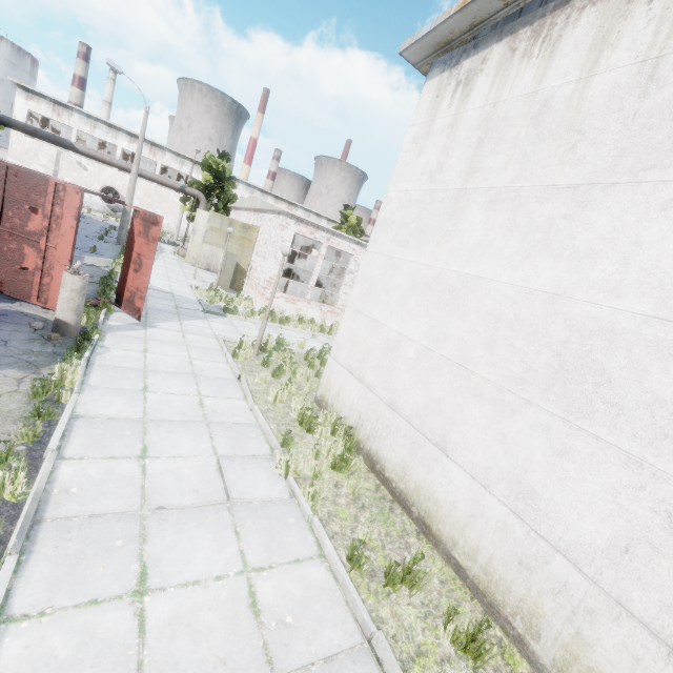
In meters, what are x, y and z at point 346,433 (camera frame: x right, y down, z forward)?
(0.20, 1.98, 6.86)

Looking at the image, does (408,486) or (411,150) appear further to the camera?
(411,150)

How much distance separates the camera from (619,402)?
348 cm

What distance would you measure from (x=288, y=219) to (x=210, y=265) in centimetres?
1041

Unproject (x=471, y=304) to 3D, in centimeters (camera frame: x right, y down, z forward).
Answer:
(208, -49, 518)

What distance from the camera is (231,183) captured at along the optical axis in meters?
29.8

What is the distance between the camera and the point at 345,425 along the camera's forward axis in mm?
7230

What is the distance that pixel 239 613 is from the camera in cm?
323

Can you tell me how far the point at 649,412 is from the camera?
129 inches

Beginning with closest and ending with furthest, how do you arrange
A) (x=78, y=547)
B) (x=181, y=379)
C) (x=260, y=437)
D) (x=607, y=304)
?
(x=78, y=547), (x=607, y=304), (x=260, y=437), (x=181, y=379)

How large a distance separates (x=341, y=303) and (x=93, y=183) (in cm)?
3734

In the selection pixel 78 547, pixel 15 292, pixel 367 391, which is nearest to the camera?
pixel 78 547

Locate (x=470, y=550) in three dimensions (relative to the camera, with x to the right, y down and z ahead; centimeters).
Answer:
(180, 287, 451)

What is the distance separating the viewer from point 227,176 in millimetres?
29453

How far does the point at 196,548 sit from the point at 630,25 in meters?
7.91

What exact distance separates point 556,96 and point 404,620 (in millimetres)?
6908

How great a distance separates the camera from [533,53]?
5.06 metres

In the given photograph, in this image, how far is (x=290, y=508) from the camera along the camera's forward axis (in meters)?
4.77

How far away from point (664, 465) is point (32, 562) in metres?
5.89

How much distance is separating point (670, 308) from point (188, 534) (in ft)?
18.4

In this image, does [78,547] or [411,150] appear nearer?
[78,547]

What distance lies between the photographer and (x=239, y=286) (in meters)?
20.0
